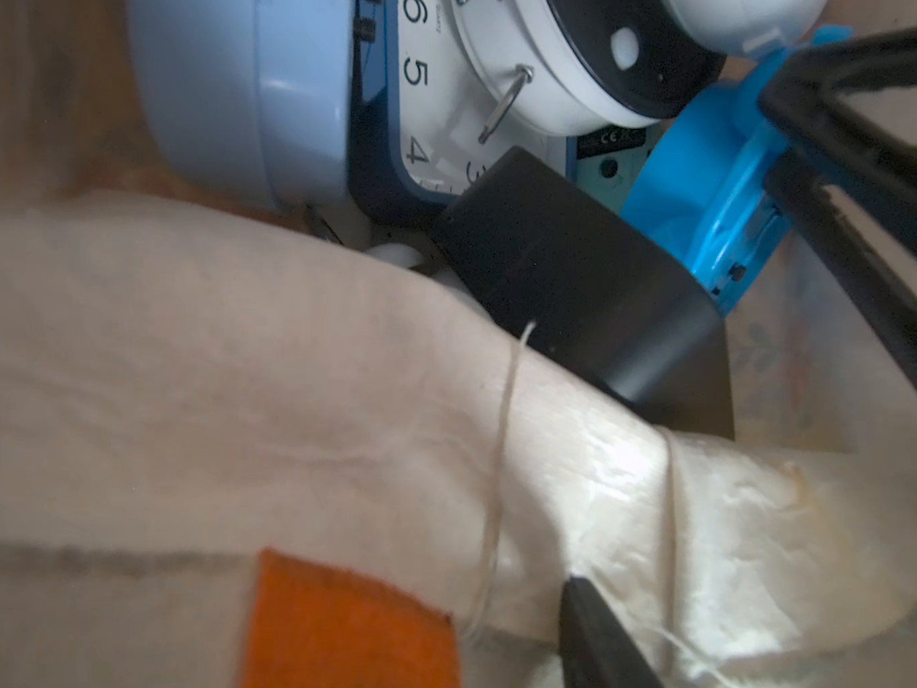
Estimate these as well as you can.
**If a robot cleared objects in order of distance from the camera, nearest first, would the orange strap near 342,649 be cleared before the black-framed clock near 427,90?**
Yes

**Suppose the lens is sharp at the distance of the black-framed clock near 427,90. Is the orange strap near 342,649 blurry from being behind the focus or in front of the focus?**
In front of the focus

